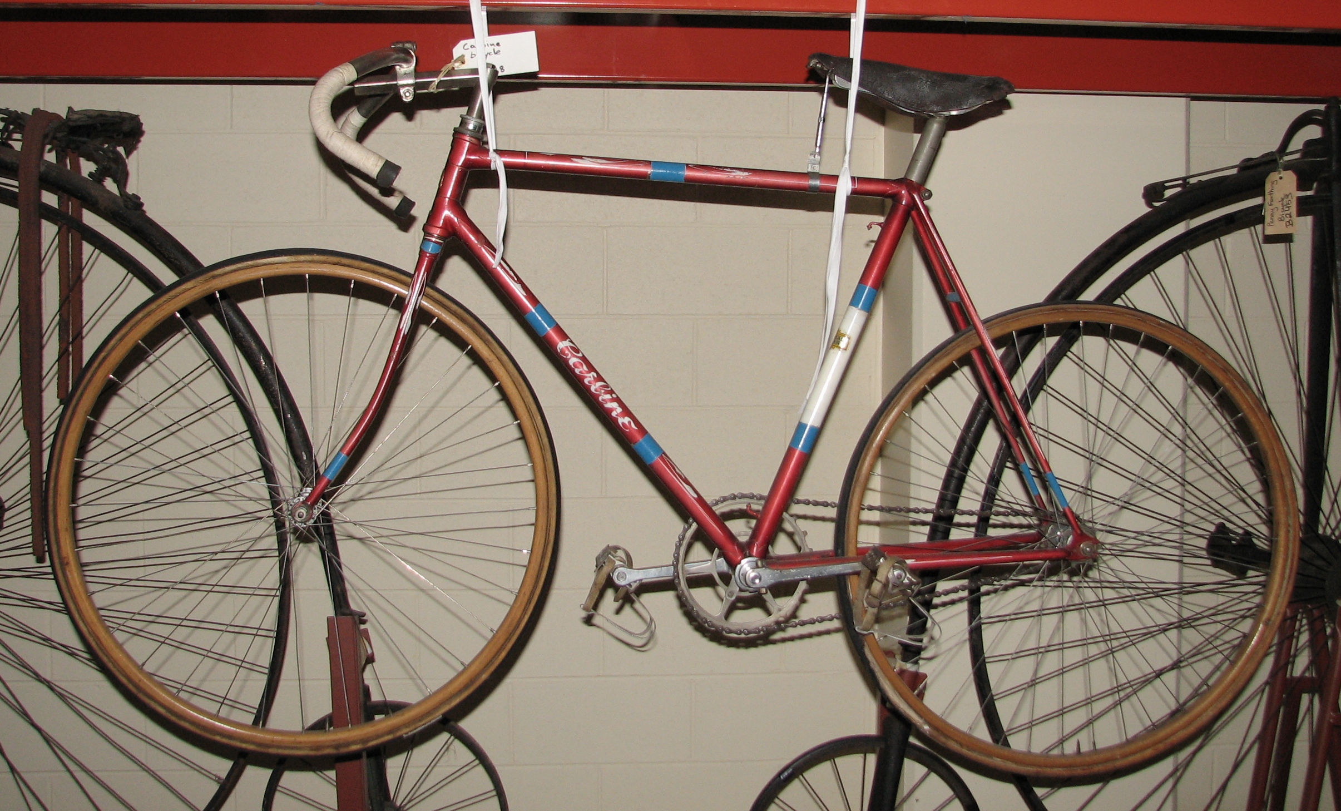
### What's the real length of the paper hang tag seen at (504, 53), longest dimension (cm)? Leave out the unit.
11.0

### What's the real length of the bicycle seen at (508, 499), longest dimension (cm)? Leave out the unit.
188.9

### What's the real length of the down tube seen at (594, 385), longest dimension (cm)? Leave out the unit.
59.7

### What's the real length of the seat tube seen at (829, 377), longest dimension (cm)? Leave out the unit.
52.1

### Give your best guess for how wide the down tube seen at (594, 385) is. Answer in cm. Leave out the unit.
3.2

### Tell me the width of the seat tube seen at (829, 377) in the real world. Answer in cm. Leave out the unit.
2.7

